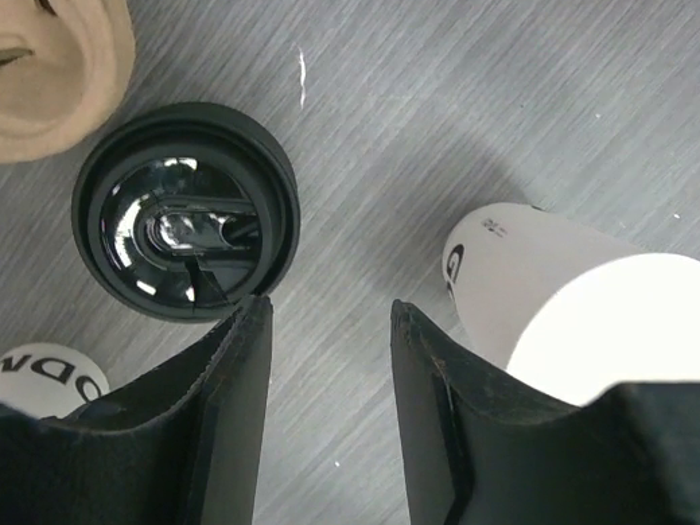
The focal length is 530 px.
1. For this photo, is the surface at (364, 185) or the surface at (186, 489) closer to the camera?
The surface at (186, 489)
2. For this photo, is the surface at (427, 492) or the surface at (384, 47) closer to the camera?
The surface at (427, 492)
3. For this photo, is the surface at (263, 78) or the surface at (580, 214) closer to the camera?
The surface at (263, 78)
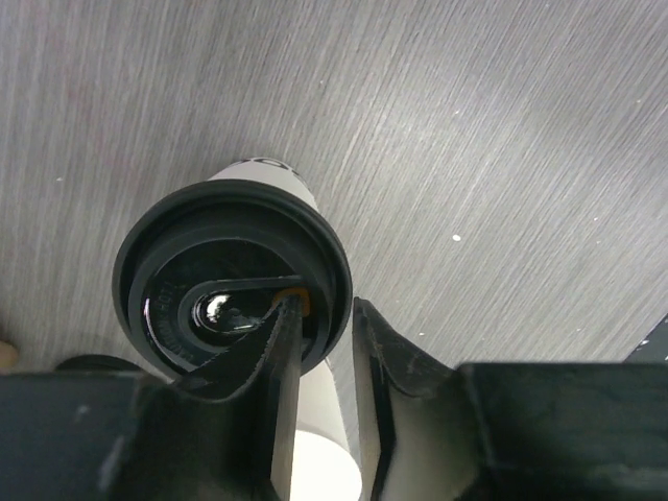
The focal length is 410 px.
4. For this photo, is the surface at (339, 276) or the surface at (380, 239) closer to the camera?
The surface at (339, 276)
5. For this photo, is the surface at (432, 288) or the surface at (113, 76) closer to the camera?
The surface at (113, 76)
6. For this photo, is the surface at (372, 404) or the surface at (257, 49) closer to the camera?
The surface at (372, 404)
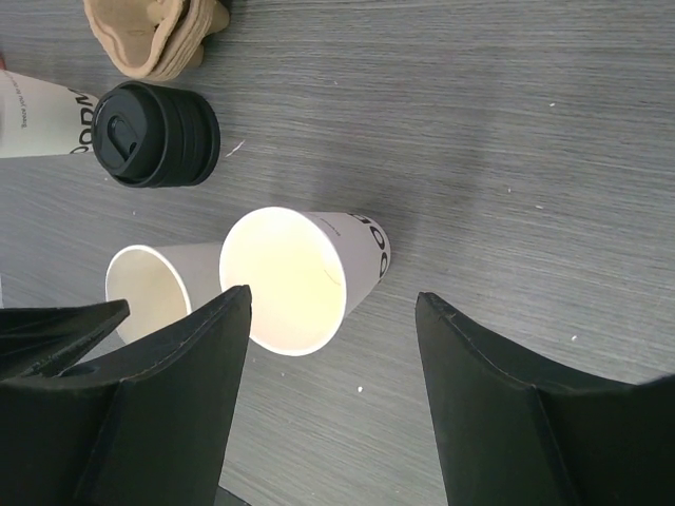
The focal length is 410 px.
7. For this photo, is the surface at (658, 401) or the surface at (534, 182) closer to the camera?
The surface at (658, 401)
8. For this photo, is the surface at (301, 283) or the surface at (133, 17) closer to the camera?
The surface at (301, 283)
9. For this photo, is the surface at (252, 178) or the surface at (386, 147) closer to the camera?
The surface at (386, 147)
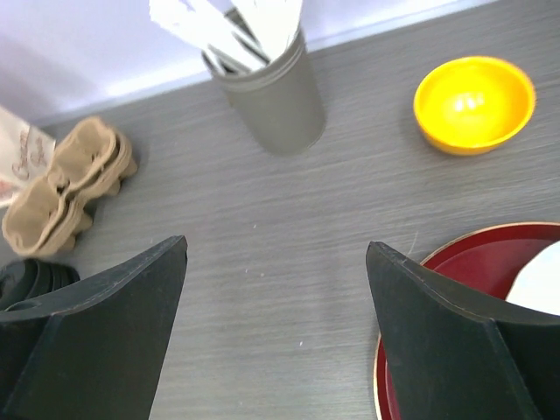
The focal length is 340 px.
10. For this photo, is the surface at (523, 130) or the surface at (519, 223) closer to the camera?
The surface at (519, 223)
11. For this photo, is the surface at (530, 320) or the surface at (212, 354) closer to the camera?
The surface at (530, 320)
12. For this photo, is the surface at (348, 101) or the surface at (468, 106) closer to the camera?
The surface at (468, 106)
